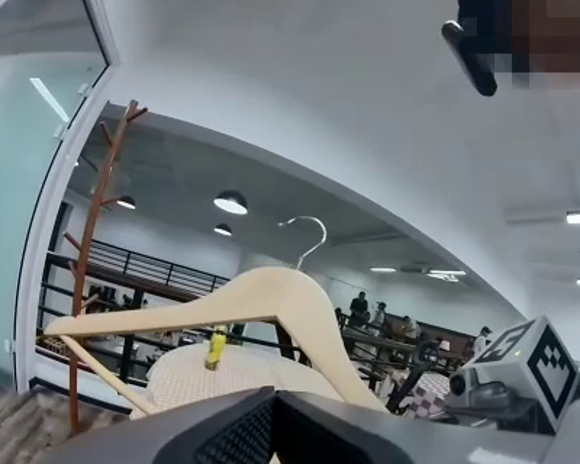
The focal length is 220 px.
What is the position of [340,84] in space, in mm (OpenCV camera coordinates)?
(505, -1496, 2092)

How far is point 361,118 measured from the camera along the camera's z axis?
2190 mm

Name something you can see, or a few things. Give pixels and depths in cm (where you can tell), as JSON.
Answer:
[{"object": "brown coat rack", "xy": [83, 251], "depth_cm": 59.8}, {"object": "metal hook", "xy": [324, 229]}]

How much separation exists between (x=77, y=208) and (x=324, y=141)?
23.216 ft

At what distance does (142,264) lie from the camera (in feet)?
21.70

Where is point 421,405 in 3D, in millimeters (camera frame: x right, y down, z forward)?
(1102, 1318, 1268)

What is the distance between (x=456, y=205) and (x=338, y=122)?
2.03 meters

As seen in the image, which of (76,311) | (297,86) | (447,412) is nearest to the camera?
(447,412)

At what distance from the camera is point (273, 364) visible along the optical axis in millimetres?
1124

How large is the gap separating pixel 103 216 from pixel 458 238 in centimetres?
931.6

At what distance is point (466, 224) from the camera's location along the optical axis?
2.81 meters

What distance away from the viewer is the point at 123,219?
253.90 inches

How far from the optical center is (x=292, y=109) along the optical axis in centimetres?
193.8

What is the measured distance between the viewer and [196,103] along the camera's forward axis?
1605 mm

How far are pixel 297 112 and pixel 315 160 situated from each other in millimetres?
496

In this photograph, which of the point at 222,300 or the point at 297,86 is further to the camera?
the point at 297,86

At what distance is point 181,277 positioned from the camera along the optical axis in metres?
7.10

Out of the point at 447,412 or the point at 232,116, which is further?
the point at 232,116
